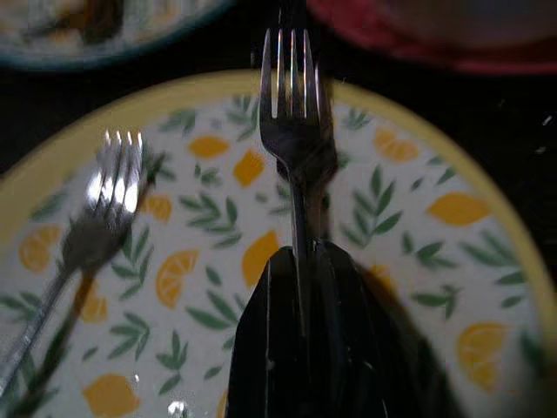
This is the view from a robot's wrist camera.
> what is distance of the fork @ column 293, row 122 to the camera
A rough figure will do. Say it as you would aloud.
Fourteen centimetres
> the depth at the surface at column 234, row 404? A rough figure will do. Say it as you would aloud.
Six centimetres
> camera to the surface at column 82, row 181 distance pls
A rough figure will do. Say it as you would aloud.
Fifteen centimetres
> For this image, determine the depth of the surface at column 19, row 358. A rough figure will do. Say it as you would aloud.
Eleven centimetres
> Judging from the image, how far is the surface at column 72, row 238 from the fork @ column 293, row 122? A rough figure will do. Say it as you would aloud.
Ten centimetres
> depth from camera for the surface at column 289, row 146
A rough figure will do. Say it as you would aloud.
Fourteen centimetres
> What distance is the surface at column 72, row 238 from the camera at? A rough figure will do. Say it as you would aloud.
Fourteen centimetres
